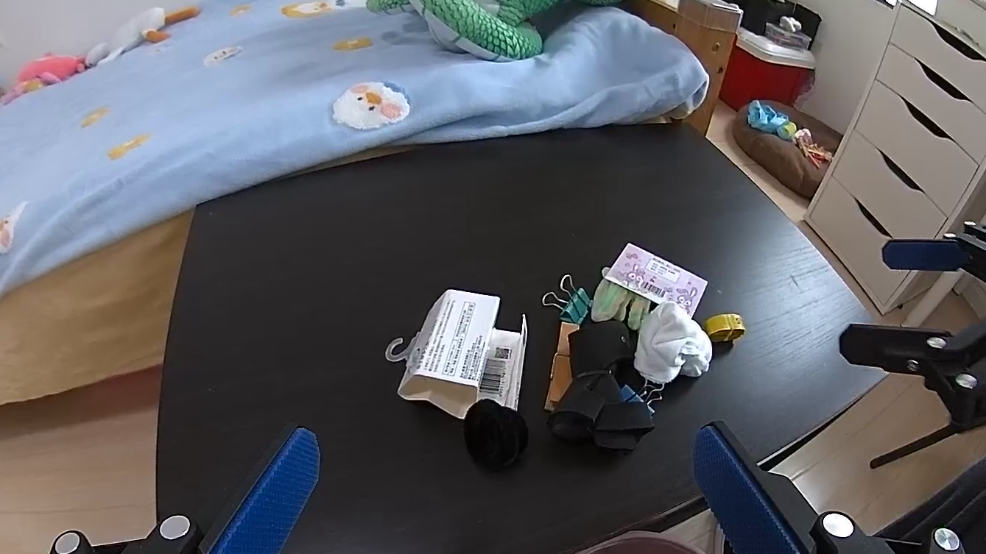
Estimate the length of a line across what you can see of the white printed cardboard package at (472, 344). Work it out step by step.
Real size ≈ 7.4 cm
Edges: (452, 415), (486, 295)
Size in pixels = sqrt((486 - 452)^2 + (415 - 295)^2) = 125 px
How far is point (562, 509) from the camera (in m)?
0.228
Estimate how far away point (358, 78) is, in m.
0.469
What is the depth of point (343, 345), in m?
0.290
